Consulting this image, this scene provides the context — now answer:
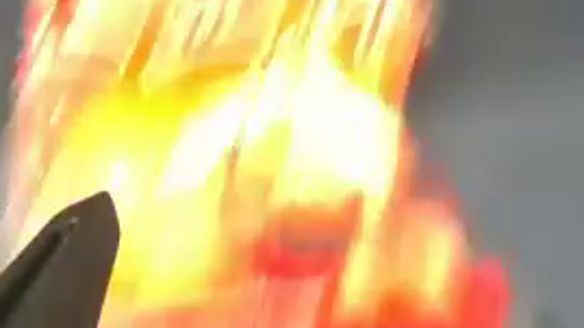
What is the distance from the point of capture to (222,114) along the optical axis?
228mm

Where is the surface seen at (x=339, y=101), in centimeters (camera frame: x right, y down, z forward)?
(1.5, -1.9, 22.3)

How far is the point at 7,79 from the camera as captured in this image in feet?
1.146

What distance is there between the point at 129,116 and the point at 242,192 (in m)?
0.046

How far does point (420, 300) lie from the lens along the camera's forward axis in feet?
0.771

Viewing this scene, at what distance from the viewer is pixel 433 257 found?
0.230 meters

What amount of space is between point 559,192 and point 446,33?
0.329ft

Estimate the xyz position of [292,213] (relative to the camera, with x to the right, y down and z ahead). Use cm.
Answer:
(0.0, 1.6, 22.6)

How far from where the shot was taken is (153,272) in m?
0.234

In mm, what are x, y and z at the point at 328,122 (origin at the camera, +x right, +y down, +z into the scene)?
(12, -12, 222)

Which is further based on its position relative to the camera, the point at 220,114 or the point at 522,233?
the point at 522,233

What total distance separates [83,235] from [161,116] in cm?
12.3

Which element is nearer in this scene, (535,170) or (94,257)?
(94,257)

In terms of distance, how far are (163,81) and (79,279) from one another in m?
0.135

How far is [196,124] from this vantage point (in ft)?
0.758

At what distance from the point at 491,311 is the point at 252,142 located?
103 mm

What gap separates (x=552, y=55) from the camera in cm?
32.7

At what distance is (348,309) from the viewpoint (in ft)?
0.777

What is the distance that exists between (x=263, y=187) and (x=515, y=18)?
0.182 metres

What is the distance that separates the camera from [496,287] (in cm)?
25.3

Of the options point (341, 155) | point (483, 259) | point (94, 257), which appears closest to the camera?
point (94, 257)

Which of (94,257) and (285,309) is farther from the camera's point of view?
(285,309)

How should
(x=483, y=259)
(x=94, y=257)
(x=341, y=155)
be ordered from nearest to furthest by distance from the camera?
(x=94, y=257)
(x=341, y=155)
(x=483, y=259)
